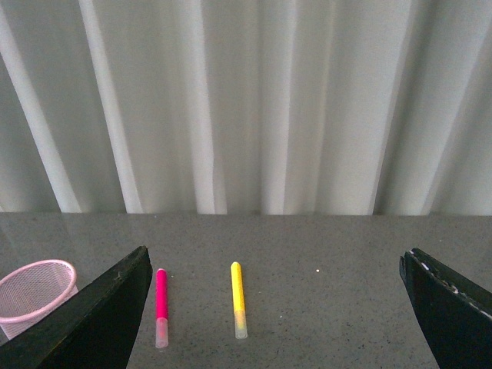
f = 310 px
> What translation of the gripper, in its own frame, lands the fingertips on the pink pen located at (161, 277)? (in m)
Move 0.143 m left, 0.296 m down and 0.273 m forward.
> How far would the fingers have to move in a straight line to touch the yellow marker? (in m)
About 0.374 m from the yellow marker.
